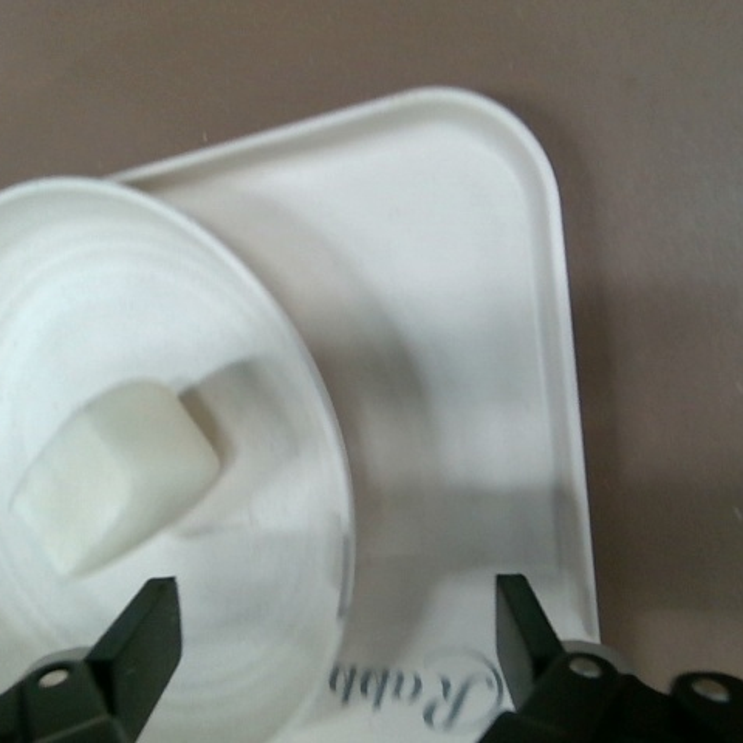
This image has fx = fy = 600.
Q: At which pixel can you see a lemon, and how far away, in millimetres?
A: no lemon visible
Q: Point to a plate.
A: (x=16, y=341)
